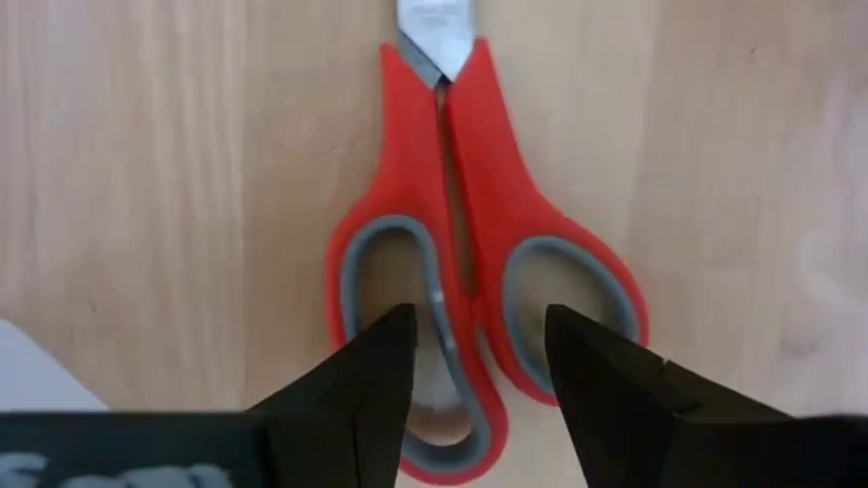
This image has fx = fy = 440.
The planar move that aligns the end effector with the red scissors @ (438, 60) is 0.010 meters left and 0.060 meters up.
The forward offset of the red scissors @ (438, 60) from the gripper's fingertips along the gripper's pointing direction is 0.006 meters.
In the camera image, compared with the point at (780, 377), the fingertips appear higher.
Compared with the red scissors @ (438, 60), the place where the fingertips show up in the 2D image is lower.
